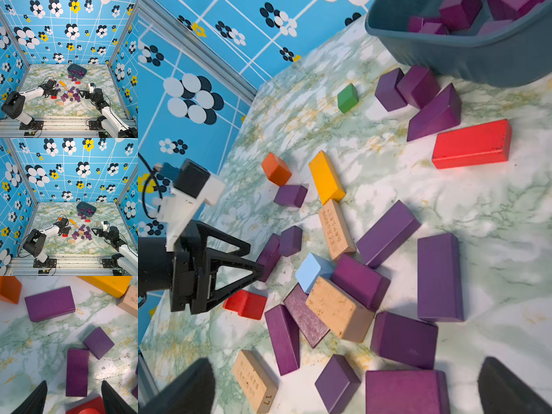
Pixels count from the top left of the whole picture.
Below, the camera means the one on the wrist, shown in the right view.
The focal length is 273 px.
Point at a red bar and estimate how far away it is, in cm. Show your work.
Pixel: (471, 145)
Edge pixels: (469, 126), (474, 165)
Size in the image = √((474 − 469)² + (165 − 126)²) = 39 px
True size ≈ 3.2 cm
Distance = focal length × true size / size in the image = 273 × 3.2 / 39 = 22.4 cm
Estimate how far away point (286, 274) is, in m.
0.340
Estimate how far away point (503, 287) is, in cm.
18.6
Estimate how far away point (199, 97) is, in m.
0.739
